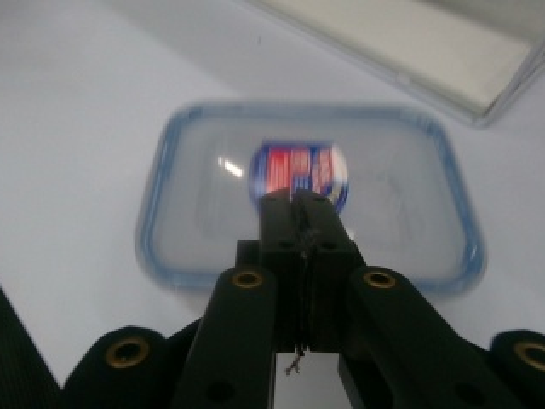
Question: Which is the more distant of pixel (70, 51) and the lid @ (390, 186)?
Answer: Pixel (70, 51).

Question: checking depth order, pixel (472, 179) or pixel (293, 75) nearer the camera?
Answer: Pixel (472, 179).

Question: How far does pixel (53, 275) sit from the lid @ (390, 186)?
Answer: 18.2 centimetres.

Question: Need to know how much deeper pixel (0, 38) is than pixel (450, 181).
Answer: 7.7 centimetres.

